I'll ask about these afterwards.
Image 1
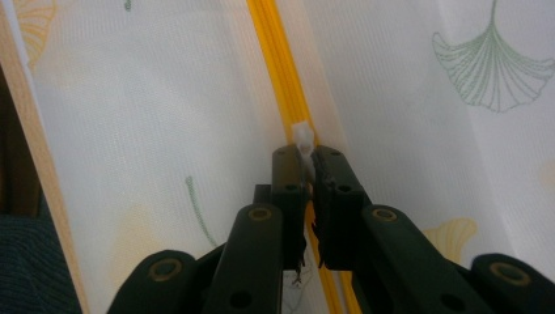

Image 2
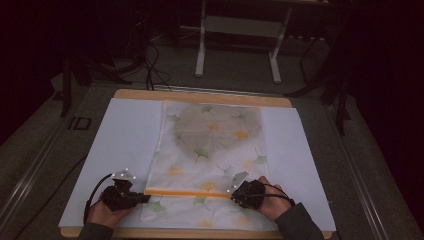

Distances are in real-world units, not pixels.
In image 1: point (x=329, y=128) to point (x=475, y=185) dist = 77 millimetres
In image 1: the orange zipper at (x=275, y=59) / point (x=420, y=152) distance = 75 millimetres
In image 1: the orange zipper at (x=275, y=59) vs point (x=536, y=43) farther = Point (x=536, y=43)
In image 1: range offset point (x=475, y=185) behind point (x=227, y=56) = 25 millimetres
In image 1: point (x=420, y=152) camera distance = 124 millimetres
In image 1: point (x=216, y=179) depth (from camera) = 108 millimetres
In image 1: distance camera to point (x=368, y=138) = 106 millimetres
